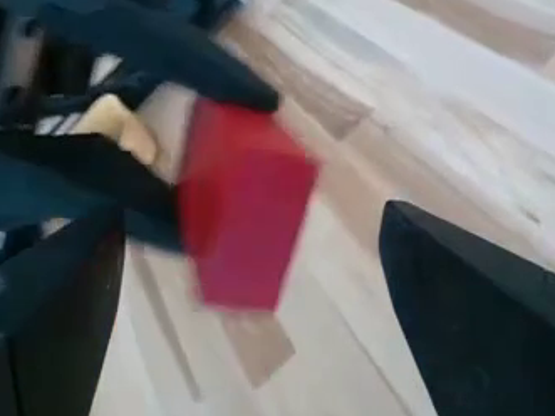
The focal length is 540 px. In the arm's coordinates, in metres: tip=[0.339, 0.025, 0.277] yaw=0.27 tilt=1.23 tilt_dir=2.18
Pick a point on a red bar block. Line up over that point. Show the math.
Red bar block: pixel (248, 178)
Spot straight below the gripper: (256, 227)
Error right in the image ≈ 0.012 m
Error up in the image ≈ -0.003 m
Image right, in the arm's axes = (cos(yaw), sin(yaw)) = (cos(0.27), sin(0.27)) = (0.964, 0.267)
Image up, in the arm's axes = (-sin(yaw), cos(yaw)) = (-0.267, 0.964)
Move = error right × image right + error up × image up = 0.012 × (0.964, 0.267) + (-0.003) × (-0.267, 0.964) = (0.012, 0.000) m
New position = tip + move = (0.339, 0.025) + (0.012, 0.000) = (0.351, 0.025) m
Length of the move = √(0.012² + 0.000²) = 0.012 m
Lined up already (within 0.02 m)? 0.012 < 0.02, so yes
